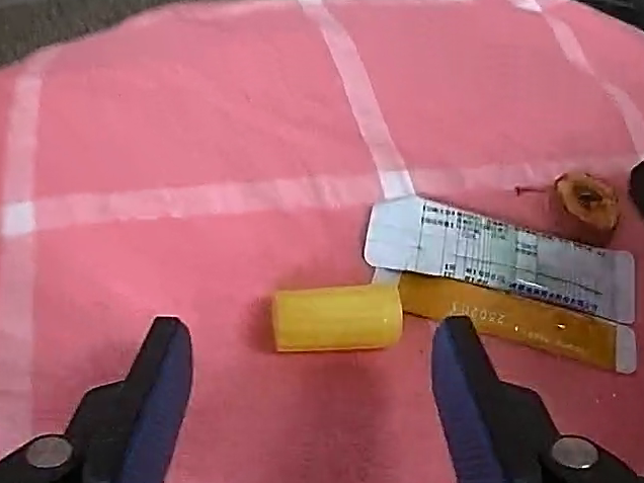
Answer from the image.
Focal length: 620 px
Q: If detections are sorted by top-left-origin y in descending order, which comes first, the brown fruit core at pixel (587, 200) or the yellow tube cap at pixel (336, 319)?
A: The yellow tube cap.
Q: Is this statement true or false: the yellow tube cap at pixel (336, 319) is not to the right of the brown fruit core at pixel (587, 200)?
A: True.
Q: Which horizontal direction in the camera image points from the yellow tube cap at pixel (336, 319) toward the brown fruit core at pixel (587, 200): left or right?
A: Right.
